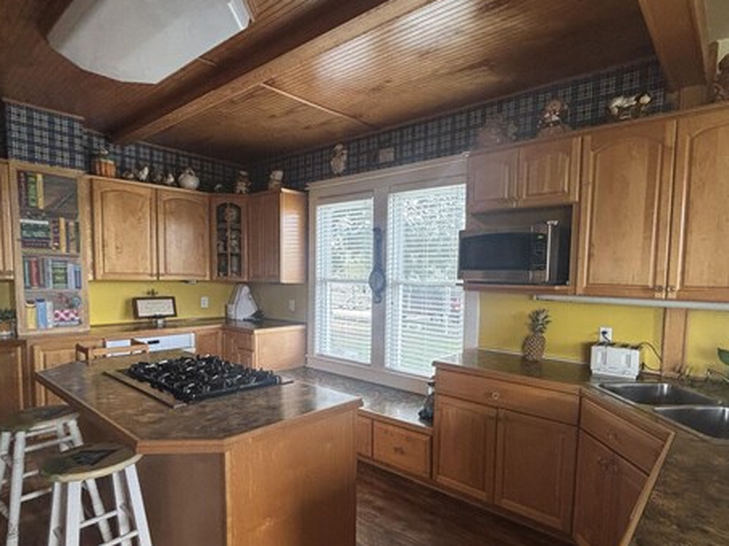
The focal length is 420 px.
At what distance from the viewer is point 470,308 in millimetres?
3037

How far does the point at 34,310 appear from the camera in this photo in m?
3.74

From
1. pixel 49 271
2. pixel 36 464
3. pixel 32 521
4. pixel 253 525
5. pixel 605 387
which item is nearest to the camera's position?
pixel 253 525

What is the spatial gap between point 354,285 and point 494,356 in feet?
5.38

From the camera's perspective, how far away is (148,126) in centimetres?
368

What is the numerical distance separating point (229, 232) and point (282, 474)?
363cm

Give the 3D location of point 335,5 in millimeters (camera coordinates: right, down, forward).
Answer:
(-115, -1236, 2139)

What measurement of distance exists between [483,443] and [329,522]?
106 cm

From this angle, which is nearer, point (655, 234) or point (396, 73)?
point (655, 234)

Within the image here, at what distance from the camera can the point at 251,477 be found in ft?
4.96

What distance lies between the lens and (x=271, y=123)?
384 cm

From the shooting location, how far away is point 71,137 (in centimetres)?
401

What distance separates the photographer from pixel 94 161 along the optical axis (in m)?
4.28

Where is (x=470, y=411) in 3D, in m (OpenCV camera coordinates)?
(0.65, 0.84, 2.43)

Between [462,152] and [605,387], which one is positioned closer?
[605,387]

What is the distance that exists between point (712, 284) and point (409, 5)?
1.85 meters

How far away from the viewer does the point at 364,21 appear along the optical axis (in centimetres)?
203

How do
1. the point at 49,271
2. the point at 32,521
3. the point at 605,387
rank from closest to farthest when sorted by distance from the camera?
the point at 605,387
the point at 32,521
the point at 49,271

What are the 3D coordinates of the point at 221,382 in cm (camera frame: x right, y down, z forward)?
(-63, 50, 194)

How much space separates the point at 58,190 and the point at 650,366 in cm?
464

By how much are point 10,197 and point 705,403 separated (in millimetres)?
4829

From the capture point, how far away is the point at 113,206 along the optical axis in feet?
13.8

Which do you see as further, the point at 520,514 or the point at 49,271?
the point at 49,271
